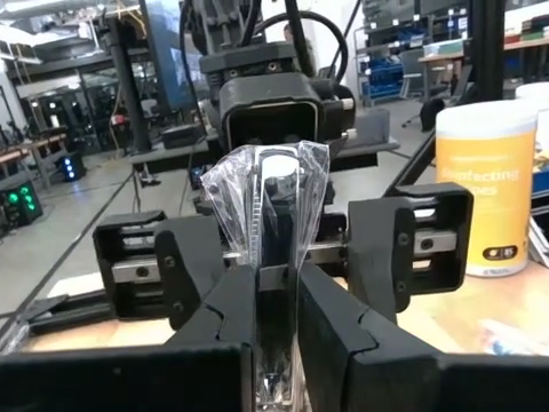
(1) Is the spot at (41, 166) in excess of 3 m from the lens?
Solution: yep
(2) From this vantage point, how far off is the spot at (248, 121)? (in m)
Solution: 0.18 m
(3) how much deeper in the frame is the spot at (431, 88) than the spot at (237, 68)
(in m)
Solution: 5.33 m
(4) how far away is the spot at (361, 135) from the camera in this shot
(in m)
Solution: 1.05 m
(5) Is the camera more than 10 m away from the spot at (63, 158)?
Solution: nope
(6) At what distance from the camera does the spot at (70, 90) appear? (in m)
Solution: 5.16 m
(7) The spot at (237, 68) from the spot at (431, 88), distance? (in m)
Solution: 6.02 m
